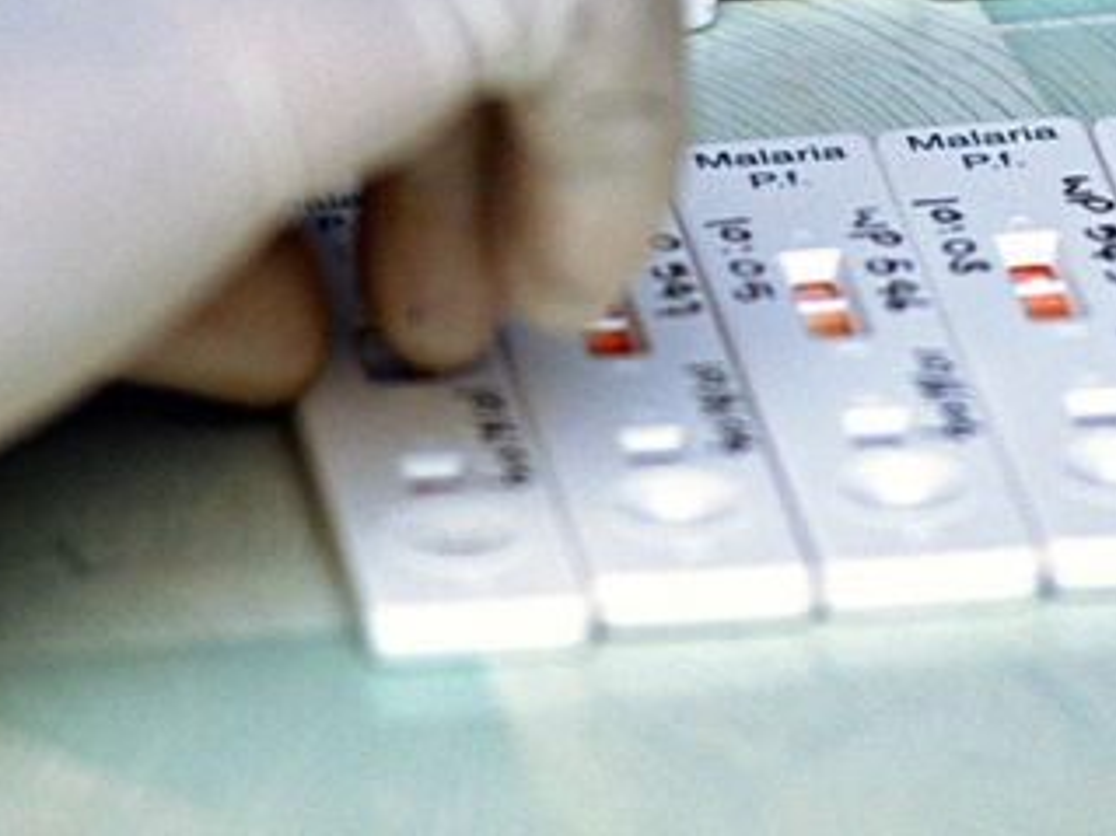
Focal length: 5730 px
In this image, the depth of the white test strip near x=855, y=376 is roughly 500 mm.
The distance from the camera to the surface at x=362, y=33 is 452 mm.
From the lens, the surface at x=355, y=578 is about 480 mm away.
